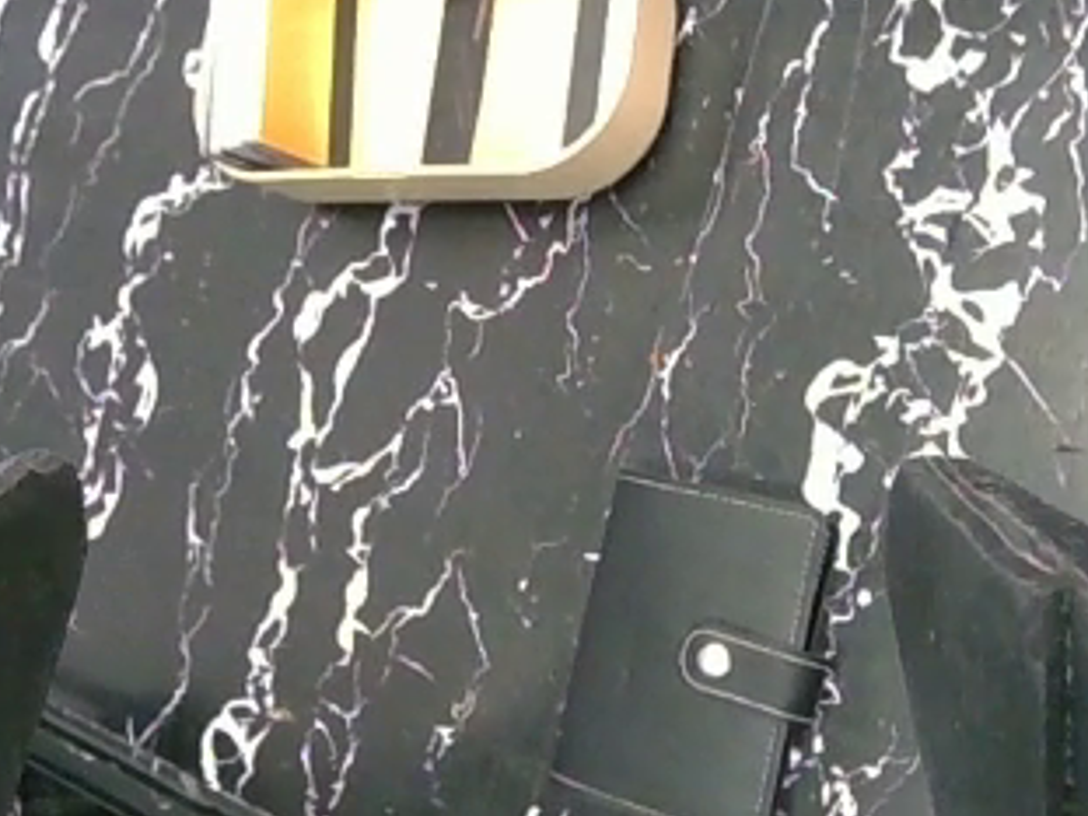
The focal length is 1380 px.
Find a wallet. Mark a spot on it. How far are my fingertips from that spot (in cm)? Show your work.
Where the fingertips would meet: pixel (480, 480), depth ≈ 14.9 cm
Wallet: pixel (697, 677), depth ≈ 42.3 cm
Forward = object depth − fingertip depth = 42.3 − 14.9 = 27.4 cm
Right of the fingertips ≈ 5.2 cm
Down from the fingertips ≈ 9.2 cm
Distance = √(forward² + right² + down²) = √(27.4² + 5.2² + 9.2²) = 29.4 cm
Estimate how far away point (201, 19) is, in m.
0.611
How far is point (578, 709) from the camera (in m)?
0.444
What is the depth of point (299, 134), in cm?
52.0
